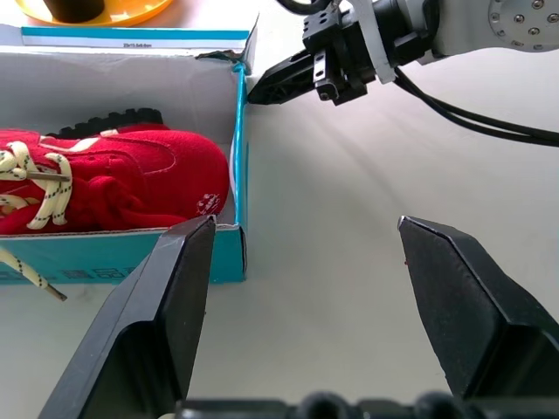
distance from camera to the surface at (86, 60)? 0.256m
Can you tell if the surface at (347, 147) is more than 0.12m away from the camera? yes
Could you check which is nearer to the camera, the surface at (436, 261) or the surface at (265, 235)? the surface at (436, 261)
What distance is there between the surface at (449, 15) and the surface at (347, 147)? 0.124m
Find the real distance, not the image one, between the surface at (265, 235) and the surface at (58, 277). 0.134m
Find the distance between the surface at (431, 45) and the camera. 0.207m
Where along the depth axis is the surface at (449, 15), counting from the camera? 0.194m
